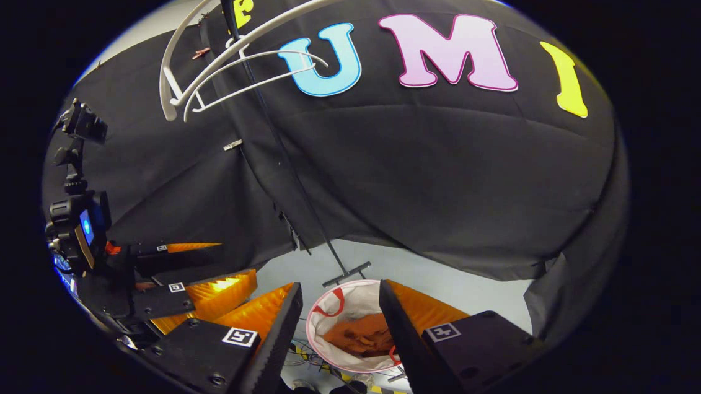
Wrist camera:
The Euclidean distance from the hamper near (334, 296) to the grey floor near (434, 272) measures 65.4 cm.
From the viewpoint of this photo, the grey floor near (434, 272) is 95.0 cm away.
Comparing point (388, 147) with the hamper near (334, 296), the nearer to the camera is the hamper near (334, 296).
